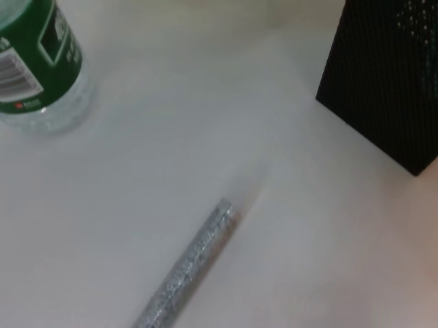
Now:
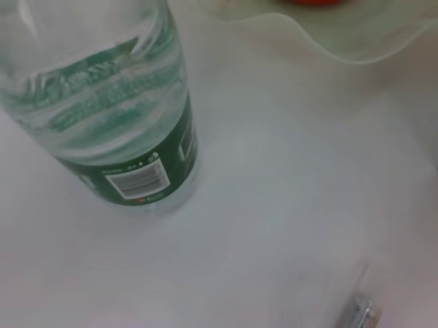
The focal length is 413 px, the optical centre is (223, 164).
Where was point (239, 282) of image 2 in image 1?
[119, 192]
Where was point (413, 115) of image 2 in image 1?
[298, 54]
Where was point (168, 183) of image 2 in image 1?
[41, 88]
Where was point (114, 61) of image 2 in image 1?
out of view
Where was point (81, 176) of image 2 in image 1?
out of view
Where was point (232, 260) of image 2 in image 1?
[115, 174]
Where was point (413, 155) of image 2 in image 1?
[293, 87]
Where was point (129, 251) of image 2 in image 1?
[21, 165]
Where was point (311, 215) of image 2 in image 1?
[193, 137]
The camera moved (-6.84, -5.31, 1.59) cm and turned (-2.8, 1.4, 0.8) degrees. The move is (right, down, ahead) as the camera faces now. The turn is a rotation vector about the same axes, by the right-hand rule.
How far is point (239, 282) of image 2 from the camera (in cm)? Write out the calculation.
Match in image 1: (119, 192)
Lens distortion: small
Without the rotation = (119, 192) rotated by (2.8, -1.4, -0.8) degrees = (109, 173)
Disparity in x = 109 - 239 = -130 px
Pixels from centre = 109 - 223 = -114 px
Depth = (focal length * move right - pixels from centre * move ahead) / disparity = (413 * (-6.84) - (-114) * 1.59) / (-130) = (-2824.92 - (-181.26)) / (-130) = -2643.66 / (-130) = 20.3 cm
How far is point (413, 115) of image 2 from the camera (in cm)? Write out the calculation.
Match in image 1: (298, 54)
Lens distortion: small
Without the rotation = (298, 54) rotated by (2.8, -1.4, -0.8) degrees = (287, 32)
Disparity in x = 287 - 413 = -126 px
Pixels from centre = 287 - 223 = 64 px
Depth = (focal length * move right - pixels from centre * move ahead) / disparity = (413 * (-6.84) - 64 * 1.59) / (-126) = (-2824.92 - 101.76) / (-126) = -2926.68 / (-126) = 23.2 cm
